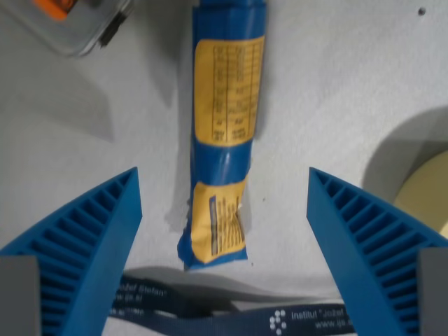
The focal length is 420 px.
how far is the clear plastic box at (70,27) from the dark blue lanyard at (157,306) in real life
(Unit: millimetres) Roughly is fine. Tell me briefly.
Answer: Approximately 170 millimetres.
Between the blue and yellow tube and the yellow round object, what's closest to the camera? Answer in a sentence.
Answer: I'd say the blue and yellow tube.
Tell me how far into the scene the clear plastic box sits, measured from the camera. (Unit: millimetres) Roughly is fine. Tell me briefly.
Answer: About 194 millimetres.
